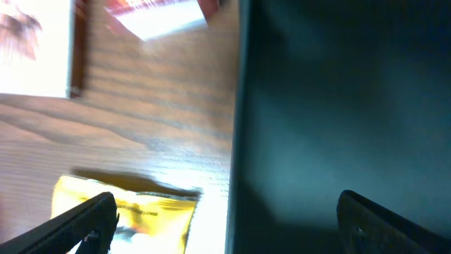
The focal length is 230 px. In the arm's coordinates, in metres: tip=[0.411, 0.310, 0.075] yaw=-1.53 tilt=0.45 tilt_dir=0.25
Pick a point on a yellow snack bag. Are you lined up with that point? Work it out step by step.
Yellow snack bag: pixel (156, 214)
Spot straight below the gripper: (234, 172)
Gap right in the image: about -0.056 m
Gap up in the image: about -0.029 m
Image right, in the arm's axes = (cos(yaw), sin(yaw)) = (cos(-1.53), sin(-1.53)) = (0.041, -0.999)
Image up, in the arm's axes = (-sin(yaw), cos(yaw)) = (0.999, 0.041)
Move = gap right * image right + gap up * image up = -0.056 * (0.041, -0.999) + (-0.029) * (0.999, 0.041) = (-0.031, 0.055) m
Goal = tip + move = (0.411, 0.310) + (-0.031, 0.055) = (0.380, 0.365) m
Distance to move = sqrt((-0.031)^2 + 0.055^2) = 0.063 m
Lined up (within 0.02 m)? 0.063 >= 0.02, so no
